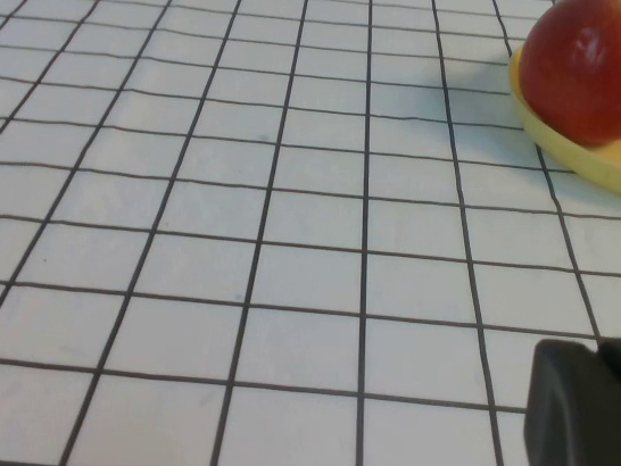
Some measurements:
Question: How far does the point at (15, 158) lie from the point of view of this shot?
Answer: 353mm

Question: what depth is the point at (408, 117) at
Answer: 406mm

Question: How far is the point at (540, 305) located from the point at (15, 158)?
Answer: 262mm

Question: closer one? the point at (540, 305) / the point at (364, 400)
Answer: the point at (364, 400)

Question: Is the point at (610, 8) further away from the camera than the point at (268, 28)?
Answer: no

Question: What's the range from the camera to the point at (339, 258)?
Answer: 310mm

